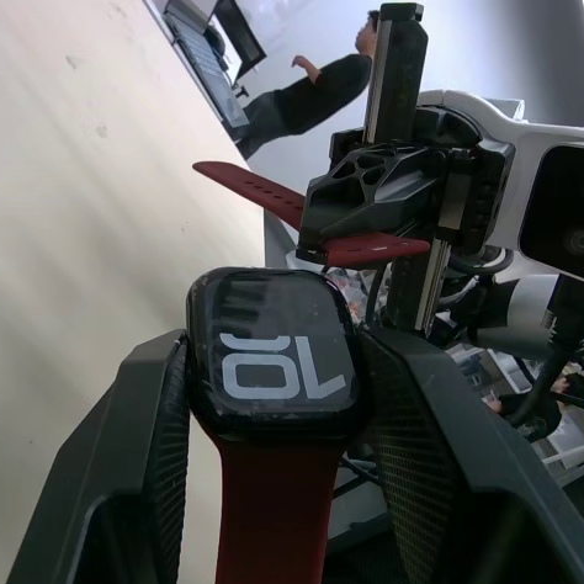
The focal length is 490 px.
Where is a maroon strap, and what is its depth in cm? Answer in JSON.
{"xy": [279, 486], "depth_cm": 8.8}
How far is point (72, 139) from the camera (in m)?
0.231
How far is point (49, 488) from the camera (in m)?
0.061
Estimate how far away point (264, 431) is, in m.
0.082
